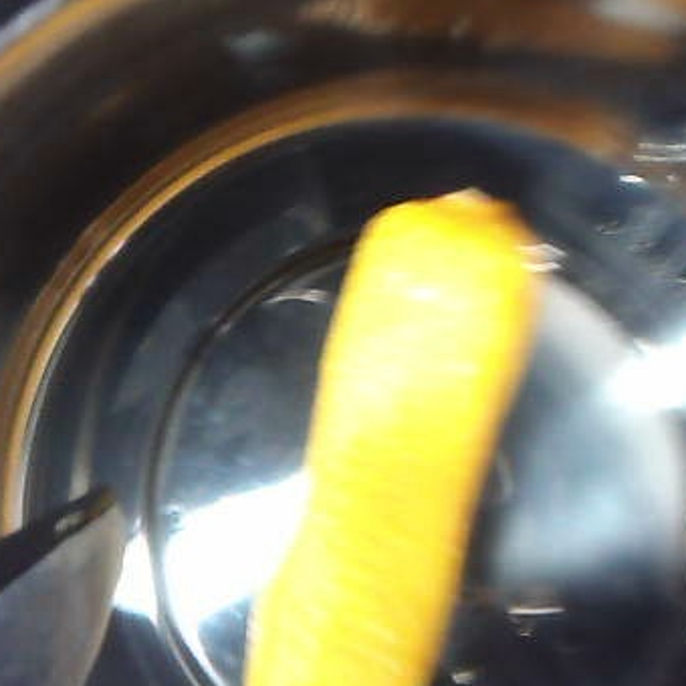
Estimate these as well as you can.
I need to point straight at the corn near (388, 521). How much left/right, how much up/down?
Left 0.3 centimetres / down 2.3 centimetres.
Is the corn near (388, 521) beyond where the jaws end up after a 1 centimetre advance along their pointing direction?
Yes.
